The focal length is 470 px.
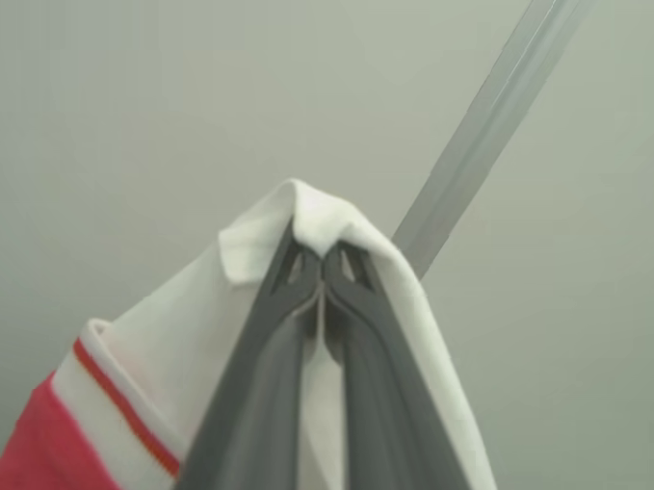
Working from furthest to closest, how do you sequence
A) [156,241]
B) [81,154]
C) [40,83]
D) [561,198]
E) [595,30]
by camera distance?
[561,198] > [595,30] > [156,241] > [81,154] > [40,83]

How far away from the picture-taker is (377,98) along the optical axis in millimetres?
538

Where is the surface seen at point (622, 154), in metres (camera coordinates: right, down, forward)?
(0.426, -0.131, 0.681)

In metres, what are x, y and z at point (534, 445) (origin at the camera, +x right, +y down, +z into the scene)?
(0.382, 0.369, 0.920)

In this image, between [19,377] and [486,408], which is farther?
[486,408]

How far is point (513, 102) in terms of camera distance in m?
0.595

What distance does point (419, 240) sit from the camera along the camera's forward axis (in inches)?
25.34

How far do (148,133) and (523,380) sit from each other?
71.2 cm

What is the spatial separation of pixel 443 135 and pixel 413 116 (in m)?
0.050

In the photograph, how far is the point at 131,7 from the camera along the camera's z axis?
42.2cm

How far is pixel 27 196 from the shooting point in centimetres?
46.7

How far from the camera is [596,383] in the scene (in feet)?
2.927

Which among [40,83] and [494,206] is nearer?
[40,83]

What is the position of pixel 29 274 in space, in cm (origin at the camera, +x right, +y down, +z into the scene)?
(-32.7, 3.4, 50.3)

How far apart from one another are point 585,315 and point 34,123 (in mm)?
833

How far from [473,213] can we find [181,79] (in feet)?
1.359

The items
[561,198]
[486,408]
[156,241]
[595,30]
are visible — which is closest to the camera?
[156,241]

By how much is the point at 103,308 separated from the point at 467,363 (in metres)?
0.541

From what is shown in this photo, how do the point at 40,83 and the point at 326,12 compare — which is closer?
the point at 40,83

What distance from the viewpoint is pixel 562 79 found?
59.9 cm

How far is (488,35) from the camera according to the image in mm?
546

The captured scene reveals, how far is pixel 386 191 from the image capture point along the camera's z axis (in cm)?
59.5

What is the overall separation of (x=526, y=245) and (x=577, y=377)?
323 millimetres
